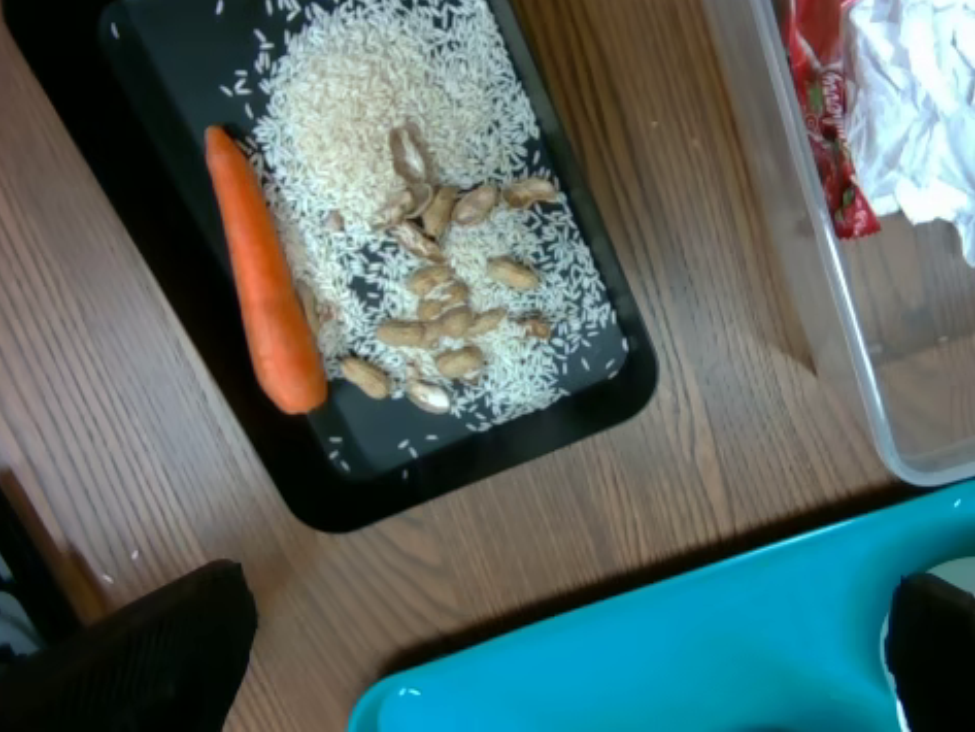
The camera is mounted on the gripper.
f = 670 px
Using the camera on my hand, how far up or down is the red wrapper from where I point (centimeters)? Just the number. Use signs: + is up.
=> 5.6
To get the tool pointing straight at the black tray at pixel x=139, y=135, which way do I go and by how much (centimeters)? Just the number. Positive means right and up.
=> [-19.7, 3.3]
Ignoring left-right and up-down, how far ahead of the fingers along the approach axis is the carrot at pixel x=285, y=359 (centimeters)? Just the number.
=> 20.7
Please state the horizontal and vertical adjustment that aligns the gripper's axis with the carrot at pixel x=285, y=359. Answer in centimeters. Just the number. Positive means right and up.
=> [-13.4, -6.2]
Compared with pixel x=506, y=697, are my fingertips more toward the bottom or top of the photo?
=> top
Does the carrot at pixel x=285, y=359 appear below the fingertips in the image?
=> no
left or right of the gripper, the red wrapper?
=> right
